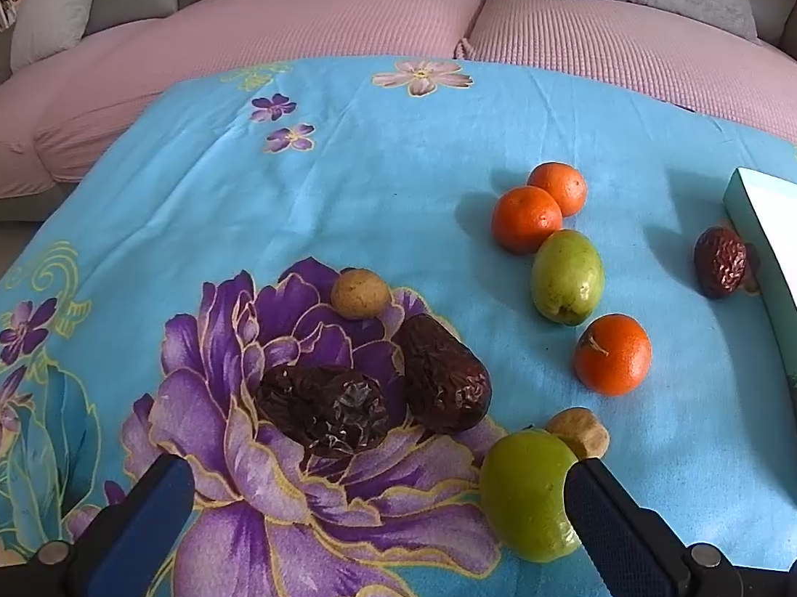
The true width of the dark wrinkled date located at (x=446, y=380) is 31 mm.
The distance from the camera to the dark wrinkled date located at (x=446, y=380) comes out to 164 mm.
